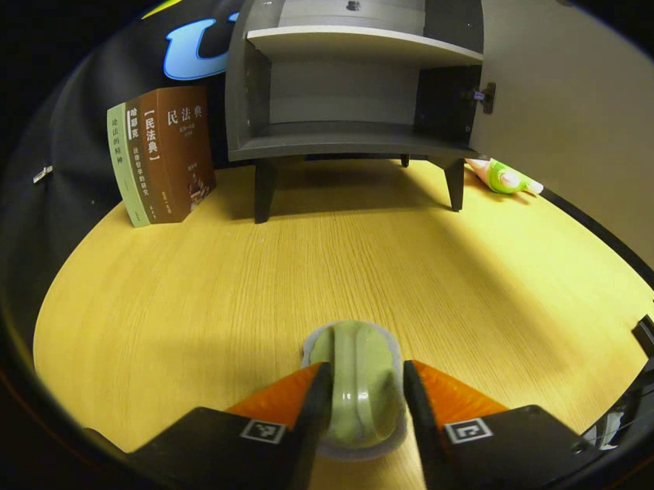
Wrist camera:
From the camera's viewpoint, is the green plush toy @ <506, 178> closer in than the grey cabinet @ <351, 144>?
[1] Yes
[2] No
2
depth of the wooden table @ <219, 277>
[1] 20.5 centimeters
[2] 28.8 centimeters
2
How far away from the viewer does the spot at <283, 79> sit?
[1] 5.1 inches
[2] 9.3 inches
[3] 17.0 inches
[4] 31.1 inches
3
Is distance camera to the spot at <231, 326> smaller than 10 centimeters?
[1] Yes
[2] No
2
